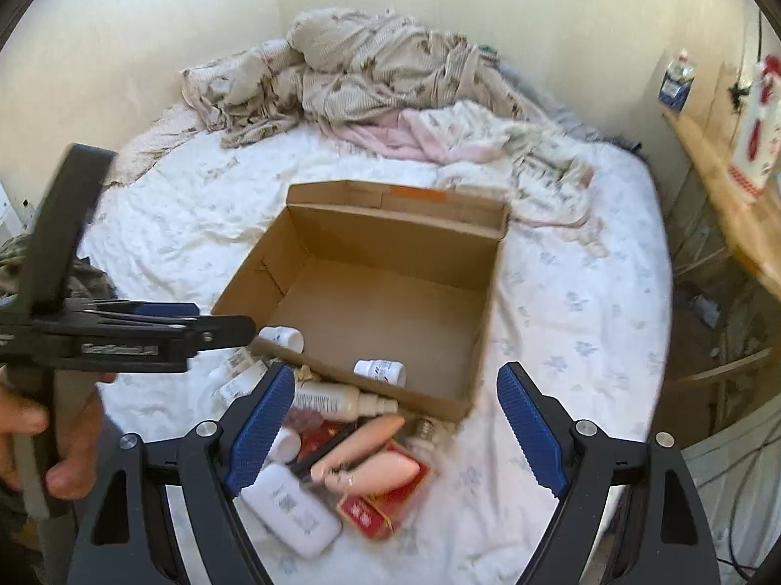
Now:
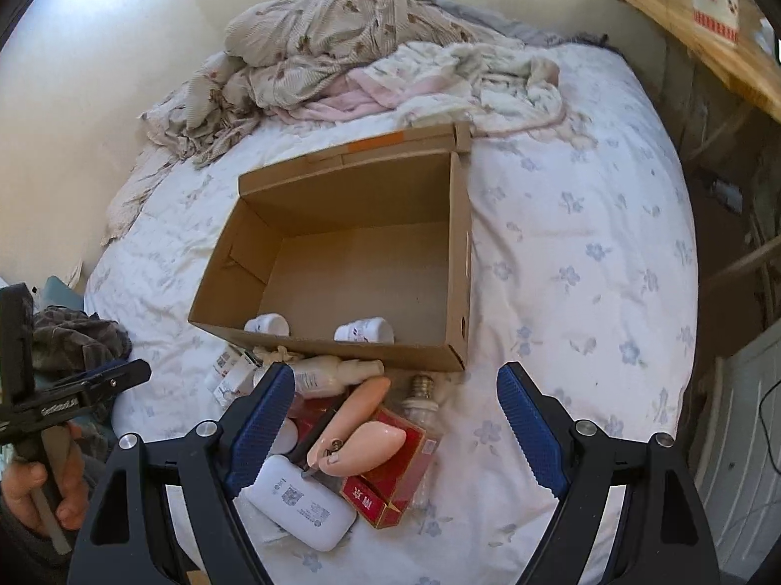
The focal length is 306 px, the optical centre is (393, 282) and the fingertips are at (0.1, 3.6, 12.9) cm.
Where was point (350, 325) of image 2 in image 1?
[371, 362]
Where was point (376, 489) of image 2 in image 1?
[376, 508]
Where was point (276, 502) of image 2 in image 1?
[272, 506]
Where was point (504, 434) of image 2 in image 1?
[483, 479]
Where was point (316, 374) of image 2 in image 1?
[338, 400]
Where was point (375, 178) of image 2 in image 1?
[426, 238]
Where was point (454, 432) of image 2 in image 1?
[443, 472]
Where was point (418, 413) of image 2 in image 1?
[418, 451]
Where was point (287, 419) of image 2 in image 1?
[293, 431]
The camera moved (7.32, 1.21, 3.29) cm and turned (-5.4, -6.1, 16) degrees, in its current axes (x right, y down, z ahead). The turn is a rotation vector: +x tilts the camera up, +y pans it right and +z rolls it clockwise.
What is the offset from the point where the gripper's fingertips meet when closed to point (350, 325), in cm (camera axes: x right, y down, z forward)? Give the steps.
Match in image 1: (371, 362)
Lens distortion: small
With the camera's turn undone = (371, 362) rotated by (5.4, 6.1, -16) degrees = (422, 331)
Disparity in x = 422 - 350 = 72 px
Pixels from centre = 422 - 393 = 29 px
Depth = (focal length * move right - pixels from centre * move ahead) / disparity = (306 * 7.32 - 29 * 3.29) / 72 = (2239.92 - 95.41) / 72 = 2144.51 / 72 = 29.8 cm
Right of the camera = (x - centre x) * depth / focal length = (350 - 393) * 29.8 / 306 = -4.2 cm
Down from the camera = (y - centre y) * depth / focal length = (325 - 282) * 29.8 / 306 = 4.2 cm
From the fingertips = (right, down, depth) - fingertips = (-4.2, 4.2, 29.8) - (0.1, 3.6, 12.9) = (-4.3, 0.6, 16.9) cm
If I closed now, would that point be between the fingertips? no
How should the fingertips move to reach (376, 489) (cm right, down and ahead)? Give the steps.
Match in image 1: (376, 508)
Lens distortion: too large to triangulate
Depth by eye ~ 19.0 cm
Right of the camera ~ -1.3 cm
Down from the camera ~ 15.5 cm
From the fingertips = (right, down, depth) - fingertips = (-1.3, 15.5, 19.0) - (0.1, 3.6, 12.9) = (-1.4, 11.9, 6.1) cm
If I closed now, would that point be between the fingertips? no
